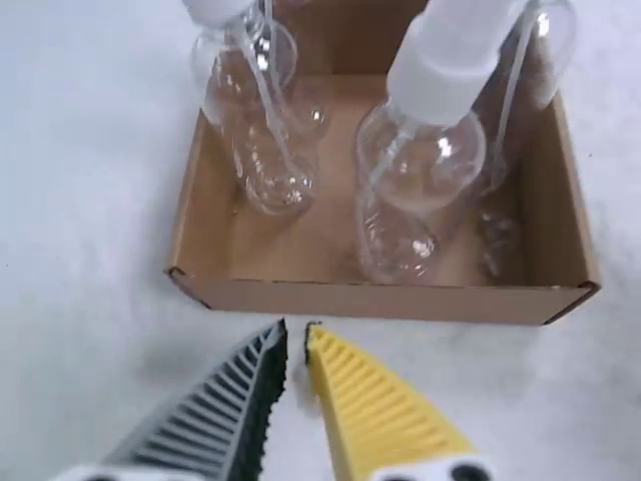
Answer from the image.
Between point (135,445) and point (45,229), the one more in the foreground is point (135,445).
The range from the camera to point (461,365) is 7 inches.
As far as I can tell, point (112,334) is 7 inches from the camera.
The direct distance between point (254,359) and point (461,365) works out to 4 inches.
Between point (484,419) and point (113,210), the greater distance from the camera belongs to point (113,210).
